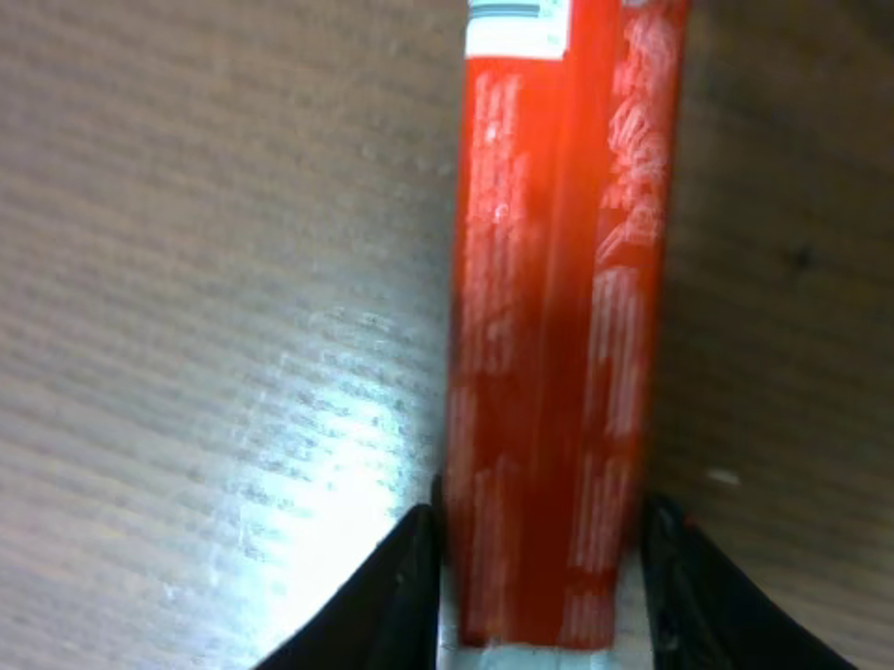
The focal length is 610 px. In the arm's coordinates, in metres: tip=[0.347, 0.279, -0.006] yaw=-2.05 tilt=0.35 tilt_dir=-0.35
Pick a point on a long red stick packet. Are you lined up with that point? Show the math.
Long red stick packet: at (572, 58)
Going straight down, the gripper lands at: (525, 553)
Gap right in the picture ≈ 0.006 m
Gap up in the picture ≈ 0.072 m
Picture right, in the arm's axes = (cos(yaw), sin(yaw)) = (cos(-2.05), sin(-2.05)) = (-0.461, -0.887)
Picture up, in the arm's axes = (-sin(yaw), cos(yaw)) = (0.887, -0.461)
Move = gap right × picture right + gap up × picture up = 0.006 × (-0.461, -0.887) + 0.072 × (0.887, -0.461) = (0.061, -0.039) m
Target = tip + move = (0.347, 0.279) + (0.061, -0.039) = (0.408, 0.240) m
Distance to move = √(0.061² + (-0.039)²) = 0.072 m
Lined up (within 0.02 m)? 0.072 ≥ 0.02, so no
